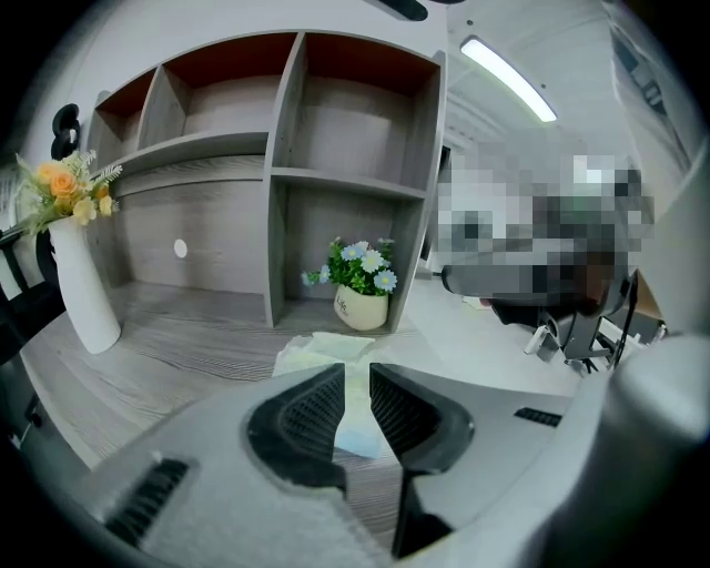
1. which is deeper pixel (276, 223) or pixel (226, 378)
pixel (276, 223)
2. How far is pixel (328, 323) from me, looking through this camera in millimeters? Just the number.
344
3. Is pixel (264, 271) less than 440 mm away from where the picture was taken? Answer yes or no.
Yes
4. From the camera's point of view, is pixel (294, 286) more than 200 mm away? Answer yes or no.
Yes
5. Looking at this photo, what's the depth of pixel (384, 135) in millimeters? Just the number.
300
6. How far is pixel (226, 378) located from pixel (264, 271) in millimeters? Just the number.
175
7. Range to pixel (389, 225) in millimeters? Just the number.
383
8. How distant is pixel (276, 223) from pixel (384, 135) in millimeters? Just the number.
303
